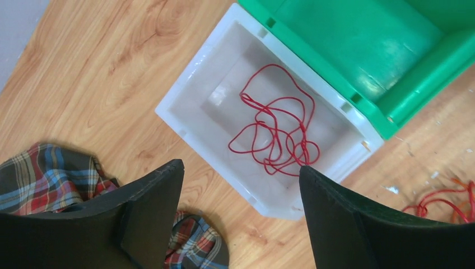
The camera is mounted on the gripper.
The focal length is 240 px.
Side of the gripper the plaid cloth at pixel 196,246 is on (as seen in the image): left
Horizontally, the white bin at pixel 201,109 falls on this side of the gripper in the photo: left
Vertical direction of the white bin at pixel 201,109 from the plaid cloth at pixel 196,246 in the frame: up
